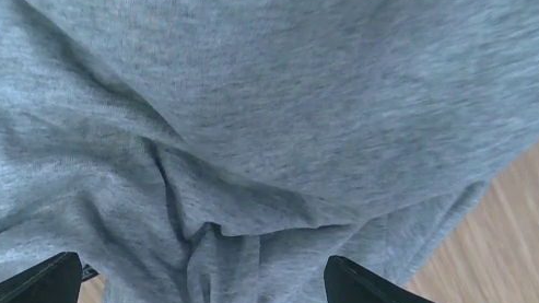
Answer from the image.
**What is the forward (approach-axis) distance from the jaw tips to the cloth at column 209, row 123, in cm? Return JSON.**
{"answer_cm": 3.1}

